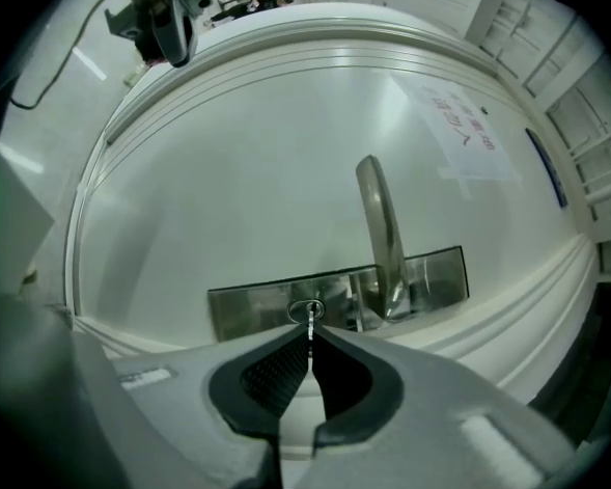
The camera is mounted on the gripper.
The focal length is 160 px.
Q1. What is the distance between the camera and the handle at <378, 228>? Answer in centimetres. Format: JSON
A1. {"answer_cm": 11.2}

Q2. Depth of the lock plate at <249, 305> from the viewer? Answer in centimetres. Format: JSON
A2. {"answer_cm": 17.4}

Q3. How far apart are point <425, 180> and the lock plate at <249, 305> in real space, point to point? Answer in centimetres. Format: JSON
A3. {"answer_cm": 28.2}

Q4. Tell me the distance from the viewpoint to point <232, 156>. Answer in centimetres. Format: JSON
A4. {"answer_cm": 21.9}

Q5. Point <399, 144> or point <343, 326>: which one is farther away from the camera? Format: JSON
A5. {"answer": "point <399, 144>"}

Q6. If I'm looking through this camera, how far away is point <279, 127>? Answer in centimetres. Format: JSON
A6. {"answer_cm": 21.7}

Q7. Say whether point <423, 135> is located less than 9.1 cm from the camera that shot this. Format: JSON
A7. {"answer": false}

